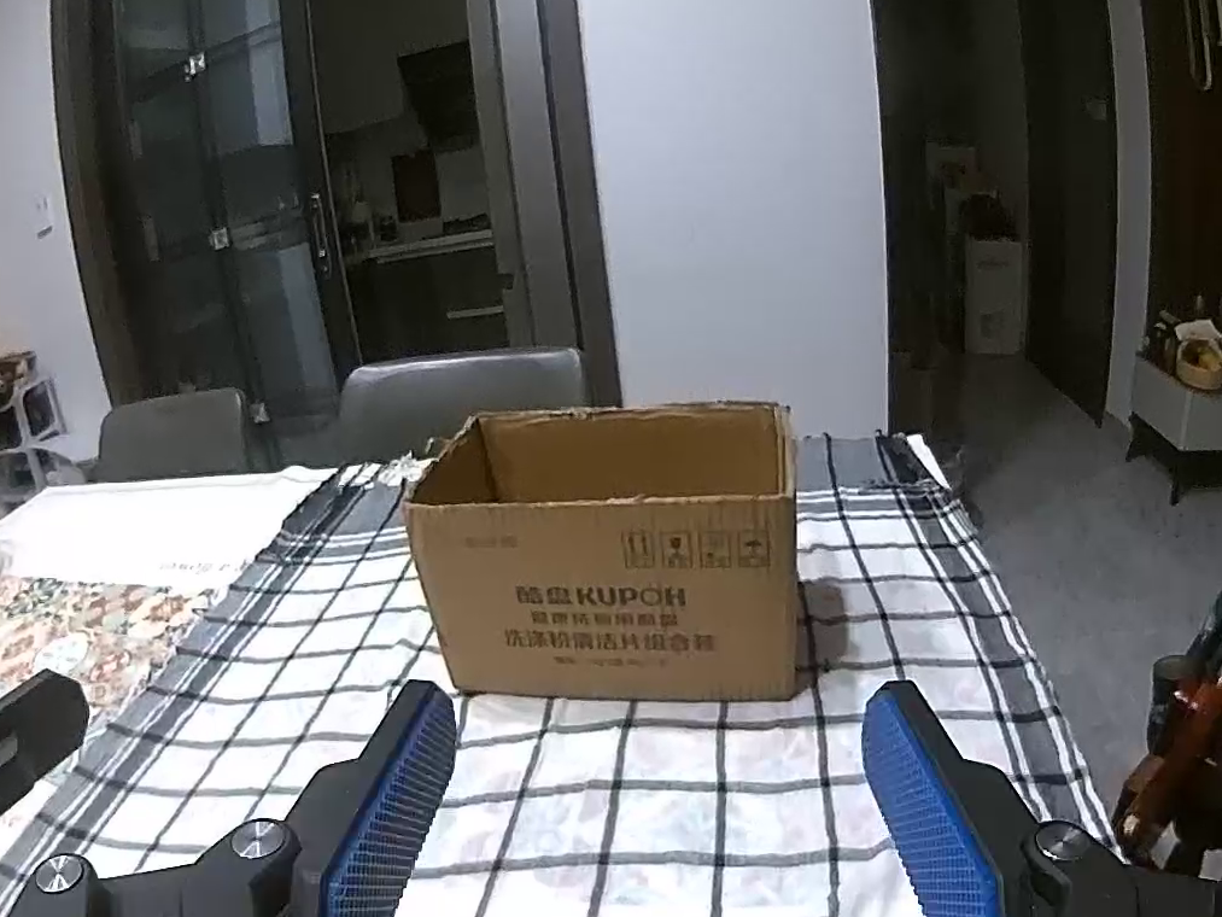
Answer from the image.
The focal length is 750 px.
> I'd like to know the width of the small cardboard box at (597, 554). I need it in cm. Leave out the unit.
23
